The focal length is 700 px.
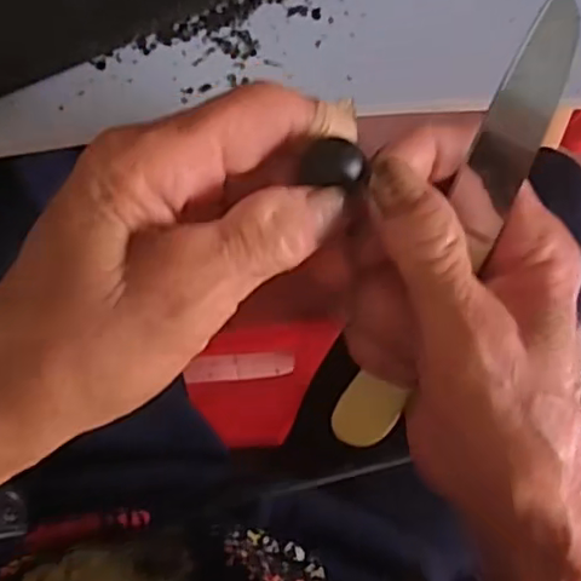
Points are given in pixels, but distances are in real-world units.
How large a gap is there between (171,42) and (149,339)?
138mm

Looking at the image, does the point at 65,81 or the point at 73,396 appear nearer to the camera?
the point at 73,396

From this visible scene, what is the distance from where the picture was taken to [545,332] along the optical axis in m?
0.20

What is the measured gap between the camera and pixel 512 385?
18.8 cm

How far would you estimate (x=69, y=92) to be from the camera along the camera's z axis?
0.26m

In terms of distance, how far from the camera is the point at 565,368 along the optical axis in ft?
0.65

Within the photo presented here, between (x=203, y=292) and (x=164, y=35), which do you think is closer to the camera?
(x=203, y=292)

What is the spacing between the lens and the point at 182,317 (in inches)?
6.83

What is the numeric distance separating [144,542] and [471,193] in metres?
0.20

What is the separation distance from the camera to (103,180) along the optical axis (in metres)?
0.18

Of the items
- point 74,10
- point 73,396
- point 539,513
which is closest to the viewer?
point 73,396

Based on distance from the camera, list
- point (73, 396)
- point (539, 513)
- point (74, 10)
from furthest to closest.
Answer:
1. point (74, 10)
2. point (539, 513)
3. point (73, 396)

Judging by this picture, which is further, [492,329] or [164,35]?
[164,35]

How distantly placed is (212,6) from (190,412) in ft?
0.75

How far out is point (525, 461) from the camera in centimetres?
19.0

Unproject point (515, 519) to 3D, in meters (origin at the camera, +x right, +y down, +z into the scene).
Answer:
(0.067, 0.068, 0.206)

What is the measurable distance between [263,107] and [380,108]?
0.282 feet

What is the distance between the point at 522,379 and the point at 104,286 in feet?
0.37

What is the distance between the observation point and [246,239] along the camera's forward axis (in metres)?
0.18

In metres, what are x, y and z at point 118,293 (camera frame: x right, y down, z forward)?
(-0.042, 0.001, 0.174)

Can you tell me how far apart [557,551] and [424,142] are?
12.9cm

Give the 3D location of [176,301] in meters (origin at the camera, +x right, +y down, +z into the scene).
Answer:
(-0.028, 0.003, 0.172)

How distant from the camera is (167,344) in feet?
0.57
